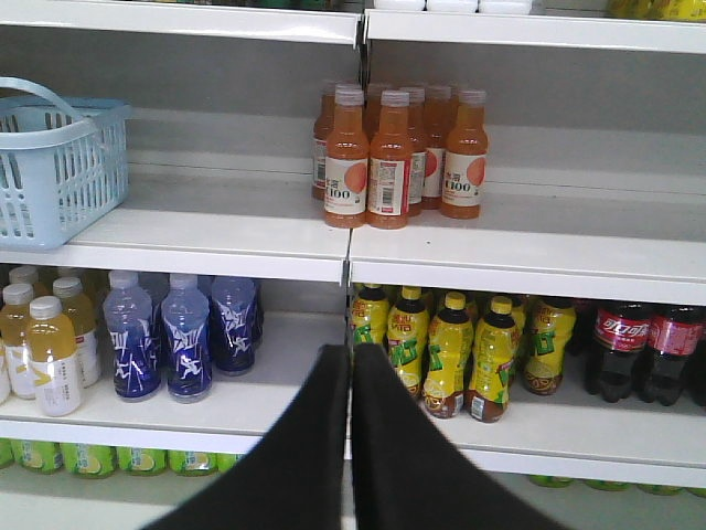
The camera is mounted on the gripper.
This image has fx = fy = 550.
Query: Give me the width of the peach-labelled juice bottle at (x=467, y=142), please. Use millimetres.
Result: Approximately 57 millimetres.
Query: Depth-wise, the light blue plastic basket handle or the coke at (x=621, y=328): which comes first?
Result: The light blue plastic basket handle.
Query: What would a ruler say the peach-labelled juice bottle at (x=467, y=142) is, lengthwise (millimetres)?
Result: Approximately 195 millimetres.
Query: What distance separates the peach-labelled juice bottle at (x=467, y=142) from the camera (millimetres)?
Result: Approximately 838 millimetres.
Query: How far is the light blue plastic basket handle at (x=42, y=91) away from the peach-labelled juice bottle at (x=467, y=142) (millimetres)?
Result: Approximately 571 millimetres.
